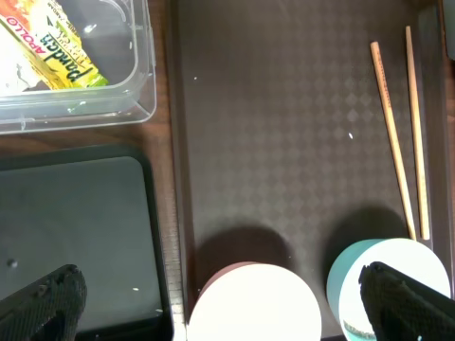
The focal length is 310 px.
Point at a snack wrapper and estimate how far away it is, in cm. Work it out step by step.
Position in the image: (33, 19)
Opposite edges: (25, 56), (68, 21)
Size in pixels = √((68 - 25)² + (56 - 21)²) = 55 px
Real size ≈ 4.6 cm
Distance = focal length × real size / size in pixels = 310 × 4.6 / 55 = 25.9 cm
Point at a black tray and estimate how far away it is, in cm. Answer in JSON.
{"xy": [288, 189], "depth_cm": 31.9}
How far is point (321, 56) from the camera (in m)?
0.327
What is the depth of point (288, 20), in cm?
32.1
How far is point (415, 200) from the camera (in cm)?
34.4
